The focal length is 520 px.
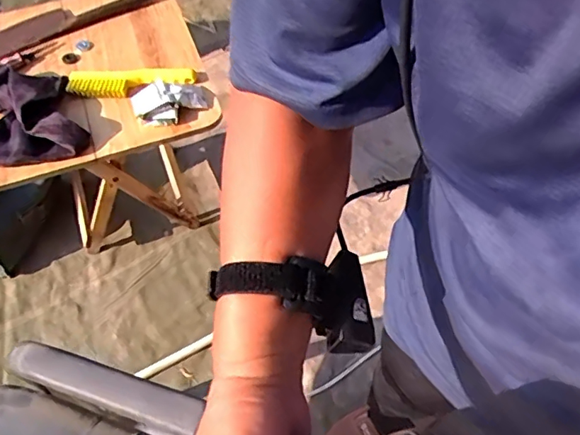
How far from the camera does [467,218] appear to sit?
298 mm

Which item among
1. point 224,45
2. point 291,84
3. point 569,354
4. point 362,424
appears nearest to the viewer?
point 569,354

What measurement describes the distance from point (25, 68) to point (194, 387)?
0.759 metres

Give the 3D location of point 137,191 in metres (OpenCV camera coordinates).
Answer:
(-0.347, -0.059, 1.163)

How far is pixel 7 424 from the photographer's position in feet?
2.410

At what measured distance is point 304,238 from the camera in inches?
13.64

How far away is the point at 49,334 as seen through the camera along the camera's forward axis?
4.149 feet

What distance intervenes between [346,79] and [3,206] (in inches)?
43.61

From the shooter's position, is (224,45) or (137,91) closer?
(137,91)

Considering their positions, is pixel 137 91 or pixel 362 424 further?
pixel 362 424

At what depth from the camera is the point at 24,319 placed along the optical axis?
1.275 meters

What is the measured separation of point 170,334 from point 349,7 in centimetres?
108.4

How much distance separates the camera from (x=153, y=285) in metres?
1.308

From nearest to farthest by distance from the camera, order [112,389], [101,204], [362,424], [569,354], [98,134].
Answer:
[569,354] < [112,389] < [98,134] < [362,424] < [101,204]

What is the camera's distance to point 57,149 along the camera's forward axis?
901mm

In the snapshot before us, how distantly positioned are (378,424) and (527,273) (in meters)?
0.925

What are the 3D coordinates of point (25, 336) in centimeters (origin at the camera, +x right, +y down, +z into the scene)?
(-66.1, 29.6, 127.0)

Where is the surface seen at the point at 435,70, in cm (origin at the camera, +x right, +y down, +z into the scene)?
(6.1, -6.2, 22.2)

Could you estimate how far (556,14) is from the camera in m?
0.170

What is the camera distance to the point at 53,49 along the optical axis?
1021 millimetres

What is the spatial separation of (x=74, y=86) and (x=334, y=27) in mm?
807

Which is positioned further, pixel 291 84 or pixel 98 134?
pixel 98 134

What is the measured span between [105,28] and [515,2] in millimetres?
1052
